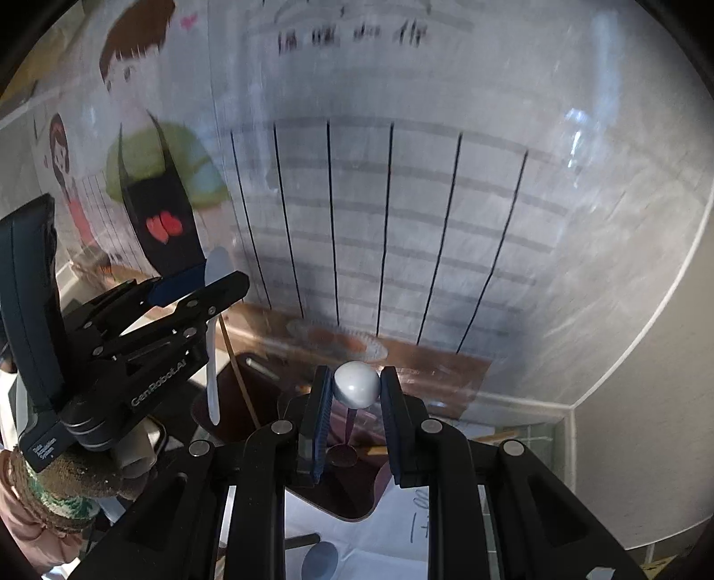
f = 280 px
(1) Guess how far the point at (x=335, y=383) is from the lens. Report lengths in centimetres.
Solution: 11.5 centimetres
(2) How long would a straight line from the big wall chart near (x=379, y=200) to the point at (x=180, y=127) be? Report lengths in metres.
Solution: 0.191 metres
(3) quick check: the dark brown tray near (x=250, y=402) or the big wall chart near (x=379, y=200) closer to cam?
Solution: The big wall chart
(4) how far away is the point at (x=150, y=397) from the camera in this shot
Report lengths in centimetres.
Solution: 8.6 centimetres
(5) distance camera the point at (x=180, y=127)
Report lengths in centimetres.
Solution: 16.8 centimetres
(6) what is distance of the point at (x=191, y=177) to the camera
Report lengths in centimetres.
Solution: 20.4 centimetres
